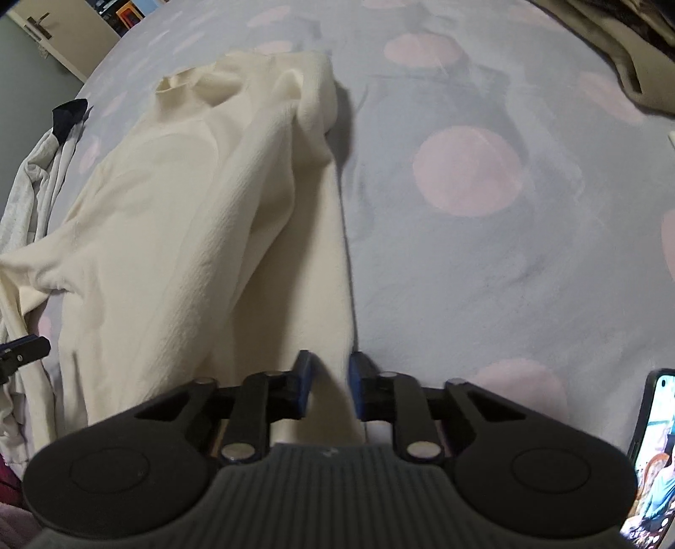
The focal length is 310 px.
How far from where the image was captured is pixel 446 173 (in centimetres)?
18.1

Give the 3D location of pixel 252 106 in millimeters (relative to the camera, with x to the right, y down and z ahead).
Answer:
(-72, -157, 241)

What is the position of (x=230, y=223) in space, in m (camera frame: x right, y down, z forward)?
(-0.043, -0.025, 0.124)

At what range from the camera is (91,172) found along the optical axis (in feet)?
1.120

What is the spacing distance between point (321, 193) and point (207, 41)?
0.435 metres

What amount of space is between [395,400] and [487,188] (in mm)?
148

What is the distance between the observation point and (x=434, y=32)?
0.233 meters

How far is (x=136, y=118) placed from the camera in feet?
1.123

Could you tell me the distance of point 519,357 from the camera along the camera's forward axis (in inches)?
5.45

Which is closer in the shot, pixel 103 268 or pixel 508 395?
pixel 508 395

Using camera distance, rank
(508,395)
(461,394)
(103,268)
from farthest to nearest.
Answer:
(103,268)
(508,395)
(461,394)

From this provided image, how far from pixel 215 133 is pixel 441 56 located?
0.702 ft

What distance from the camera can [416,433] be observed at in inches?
2.48

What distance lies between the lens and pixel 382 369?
0.504ft

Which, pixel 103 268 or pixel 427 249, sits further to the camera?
pixel 103 268

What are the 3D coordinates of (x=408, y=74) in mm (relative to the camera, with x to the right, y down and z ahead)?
(62, -176, 219)

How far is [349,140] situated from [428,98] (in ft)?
0.241

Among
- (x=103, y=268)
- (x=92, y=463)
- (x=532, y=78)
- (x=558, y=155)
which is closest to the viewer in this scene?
(x=92, y=463)

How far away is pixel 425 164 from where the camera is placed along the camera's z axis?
18.7 centimetres

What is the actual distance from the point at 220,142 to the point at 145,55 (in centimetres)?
58.1

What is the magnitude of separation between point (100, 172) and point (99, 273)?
0.154 meters

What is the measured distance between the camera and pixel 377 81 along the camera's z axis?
0.738ft

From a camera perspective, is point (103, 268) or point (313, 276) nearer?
point (313, 276)
